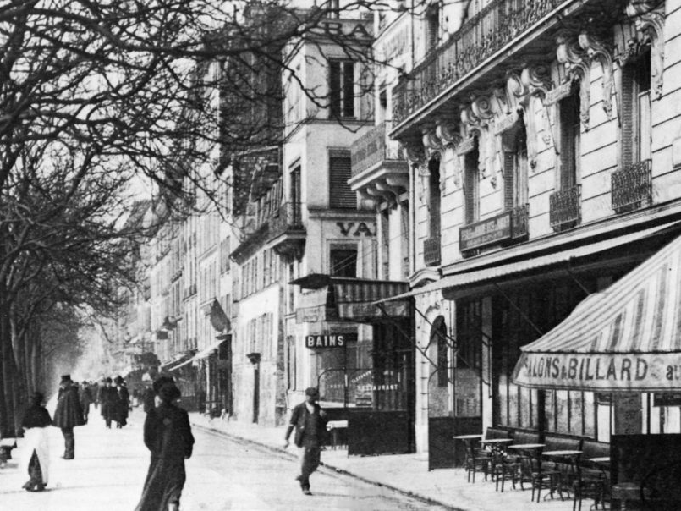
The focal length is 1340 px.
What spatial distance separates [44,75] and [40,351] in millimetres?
62341

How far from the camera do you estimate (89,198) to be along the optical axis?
3542cm

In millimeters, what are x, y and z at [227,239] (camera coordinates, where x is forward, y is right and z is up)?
(67873, -5734, 835)

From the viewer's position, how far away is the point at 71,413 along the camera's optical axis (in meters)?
26.3

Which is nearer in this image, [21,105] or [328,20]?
[328,20]

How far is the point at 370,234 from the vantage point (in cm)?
4430

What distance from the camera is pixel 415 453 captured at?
30.4 meters

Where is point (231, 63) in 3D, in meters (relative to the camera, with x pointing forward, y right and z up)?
(12.69, -1.03, 1.81)

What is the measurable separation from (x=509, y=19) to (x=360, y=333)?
20.0 metres

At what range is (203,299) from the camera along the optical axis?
3117 inches

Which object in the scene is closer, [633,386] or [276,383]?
[633,386]

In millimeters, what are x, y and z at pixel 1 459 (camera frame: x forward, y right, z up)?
(26917, -6783, -4086)

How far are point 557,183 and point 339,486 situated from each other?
20.6ft

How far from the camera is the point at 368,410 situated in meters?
31.2

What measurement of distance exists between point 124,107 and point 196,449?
729 inches

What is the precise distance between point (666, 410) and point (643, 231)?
2.67 metres

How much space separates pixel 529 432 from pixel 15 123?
428 inches

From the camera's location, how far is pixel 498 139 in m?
25.0

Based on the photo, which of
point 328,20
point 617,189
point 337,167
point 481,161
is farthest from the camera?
point 337,167

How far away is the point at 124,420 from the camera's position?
48.1 m

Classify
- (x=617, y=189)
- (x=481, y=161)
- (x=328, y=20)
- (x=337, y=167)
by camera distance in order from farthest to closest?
(x=337, y=167)
(x=481, y=161)
(x=617, y=189)
(x=328, y=20)

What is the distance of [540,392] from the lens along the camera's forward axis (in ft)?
74.8

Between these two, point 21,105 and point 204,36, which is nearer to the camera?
point 204,36
